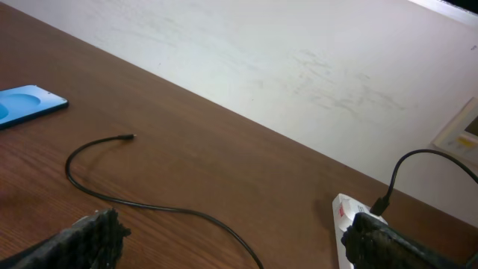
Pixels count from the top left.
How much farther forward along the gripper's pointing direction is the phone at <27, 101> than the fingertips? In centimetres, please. 27.7
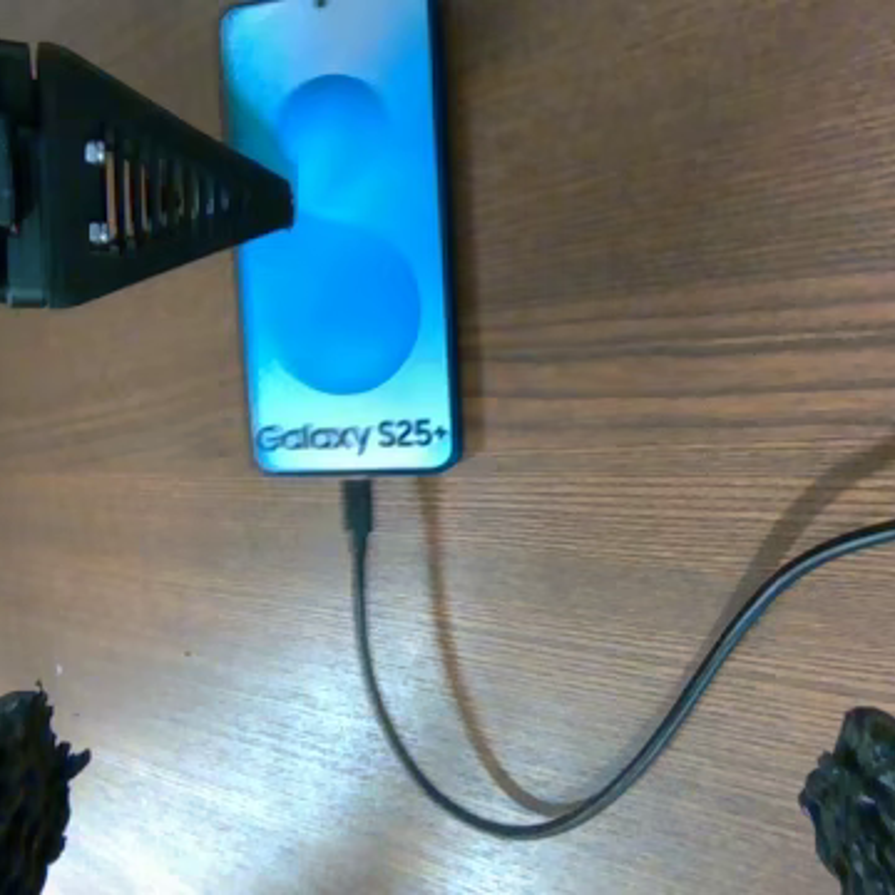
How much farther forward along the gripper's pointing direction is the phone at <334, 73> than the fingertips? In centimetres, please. 21.8
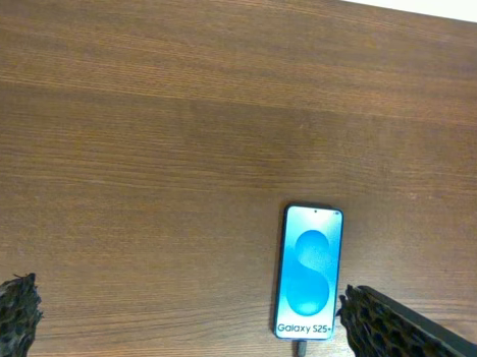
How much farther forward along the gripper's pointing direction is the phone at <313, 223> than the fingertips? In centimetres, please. 26.6
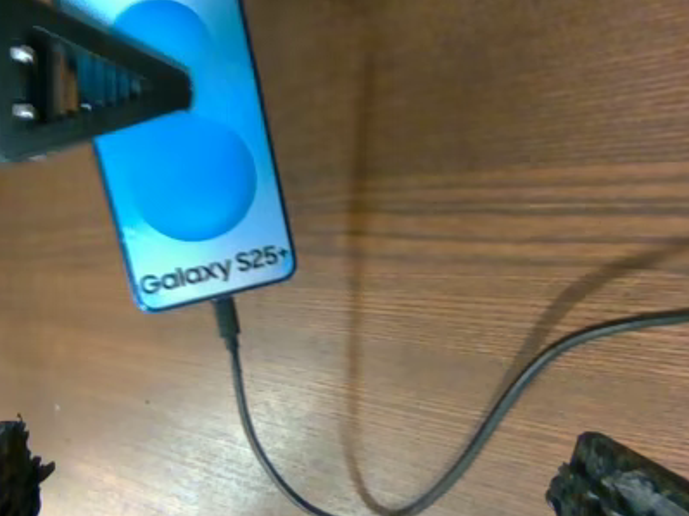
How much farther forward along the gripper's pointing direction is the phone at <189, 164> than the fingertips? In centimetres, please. 16.5
